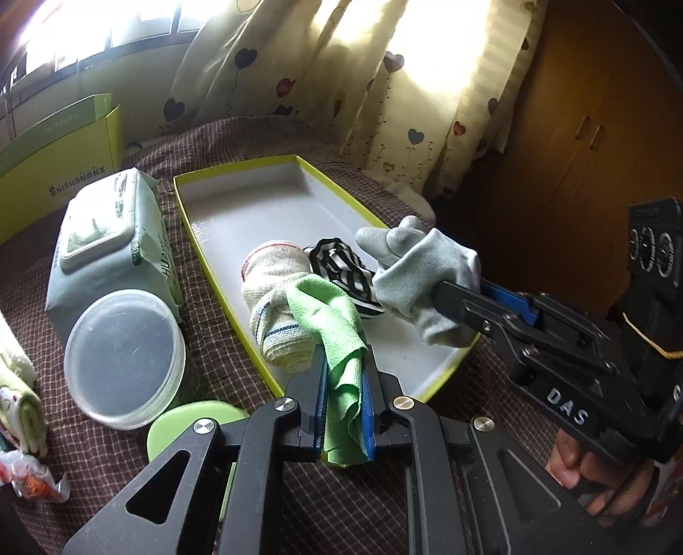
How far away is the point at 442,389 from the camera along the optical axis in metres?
0.18

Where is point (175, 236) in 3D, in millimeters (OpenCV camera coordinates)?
(-155, -47, 210)

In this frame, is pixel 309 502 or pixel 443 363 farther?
pixel 443 363

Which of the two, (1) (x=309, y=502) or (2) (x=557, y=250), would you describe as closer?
(1) (x=309, y=502)

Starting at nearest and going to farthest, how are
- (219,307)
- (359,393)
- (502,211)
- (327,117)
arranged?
(359,393) → (219,307) → (327,117) → (502,211)

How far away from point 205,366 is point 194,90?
0.50 metres

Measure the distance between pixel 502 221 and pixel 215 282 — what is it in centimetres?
94.7

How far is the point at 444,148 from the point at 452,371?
83.9 cm

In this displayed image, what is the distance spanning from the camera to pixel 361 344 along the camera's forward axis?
0.352ft

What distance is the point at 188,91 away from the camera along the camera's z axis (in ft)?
1.08

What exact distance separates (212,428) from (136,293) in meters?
0.09

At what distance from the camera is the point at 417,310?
0.15 meters

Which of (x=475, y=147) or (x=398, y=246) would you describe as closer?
(x=398, y=246)

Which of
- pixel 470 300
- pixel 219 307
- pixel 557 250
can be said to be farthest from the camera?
pixel 557 250

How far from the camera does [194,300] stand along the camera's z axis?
6.92 inches

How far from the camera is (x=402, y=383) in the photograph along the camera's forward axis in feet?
0.58

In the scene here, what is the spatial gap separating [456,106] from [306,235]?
0.69 meters

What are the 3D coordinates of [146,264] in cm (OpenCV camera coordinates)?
(-11.4, -1.3, 12.4)

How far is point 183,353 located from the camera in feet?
0.33

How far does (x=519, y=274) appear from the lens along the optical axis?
2.630 feet

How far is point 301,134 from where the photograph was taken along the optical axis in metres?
0.43

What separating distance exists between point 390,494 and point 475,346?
0.481 feet

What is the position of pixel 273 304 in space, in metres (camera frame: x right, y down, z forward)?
(-0.033, 0.009, 0.129)
